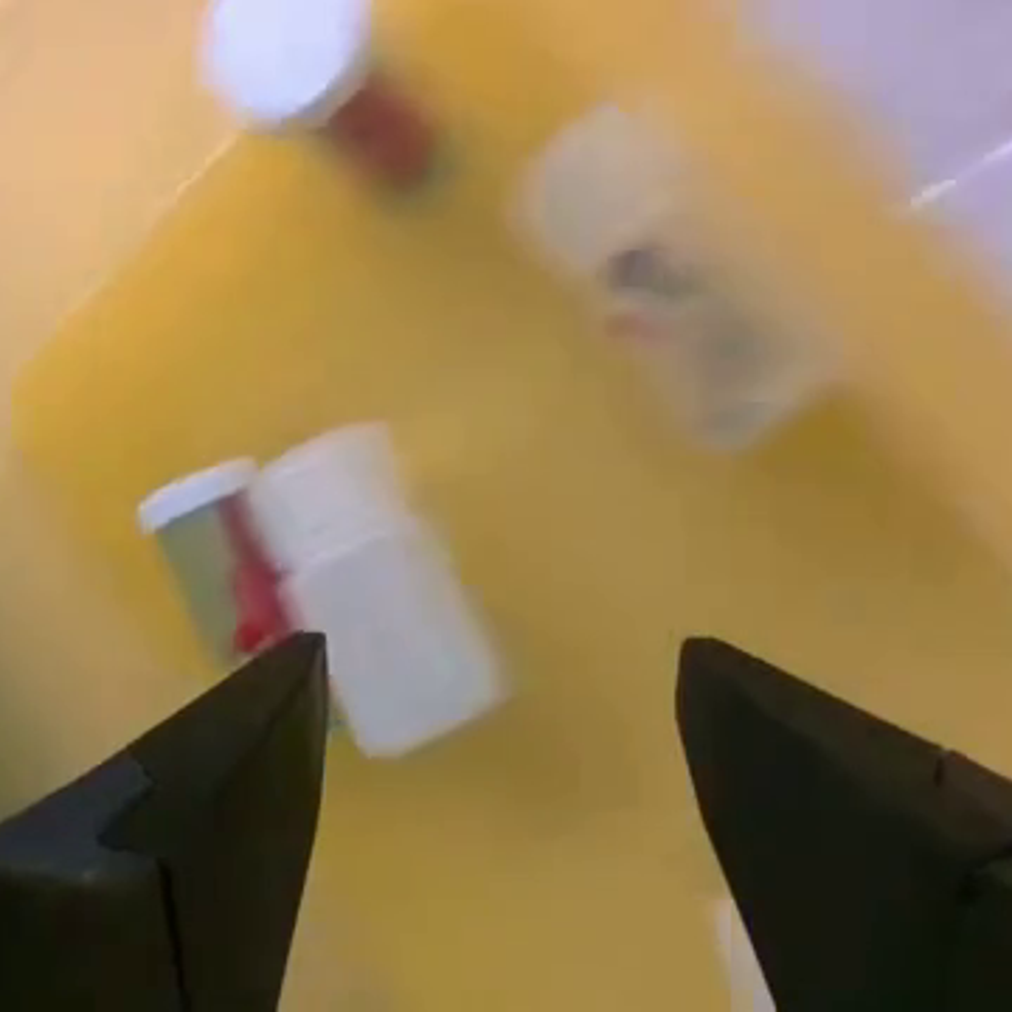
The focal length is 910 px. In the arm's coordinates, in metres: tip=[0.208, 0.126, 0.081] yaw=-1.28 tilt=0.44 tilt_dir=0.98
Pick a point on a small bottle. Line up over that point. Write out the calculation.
Small bottle: pixel (293, 71)
Going straight down, the gripper lands at: (595, 596)
Error right in the picture: about -0.045 m
Error up in the picture: about 0.096 m
Picture right, in the arm's axes = (cos(yaw), sin(yaw)) = (cos(-1.28), sin(-1.28)) = (0.287, -0.958)
Picture up, in the arm's axes = (-sin(yaw), cos(yaw)) = (0.958, 0.287)
Move = error right * picture right + error up * picture up = -0.045 * (0.287, -0.958) + 0.096 * (0.958, 0.287) = (0.079, 0.071) m
New position = tip + move = (0.208, 0.126) + (0.079, 0.071) = (0.287, 0.197) m
Distance to move = sqrt(0.079^2 + 0.071^2) = 0.106 m
Already lined up (within 0.02 m)? 0.106 >= 0.02, so no
